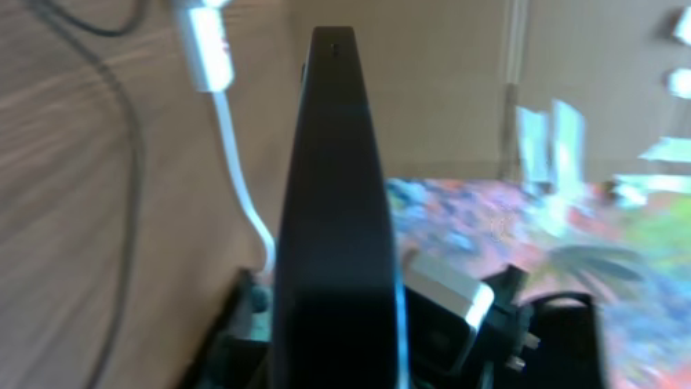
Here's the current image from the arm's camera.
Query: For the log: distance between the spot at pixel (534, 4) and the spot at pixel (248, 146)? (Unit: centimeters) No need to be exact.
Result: about 58 cm
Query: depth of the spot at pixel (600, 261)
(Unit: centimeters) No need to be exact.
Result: about 111 cm
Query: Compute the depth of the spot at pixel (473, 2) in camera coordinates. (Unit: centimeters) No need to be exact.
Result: about 83 cm
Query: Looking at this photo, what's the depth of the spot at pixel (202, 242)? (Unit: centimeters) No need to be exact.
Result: about 58 cm
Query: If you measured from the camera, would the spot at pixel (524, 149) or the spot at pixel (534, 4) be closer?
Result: the spot at pixel (534, 4)
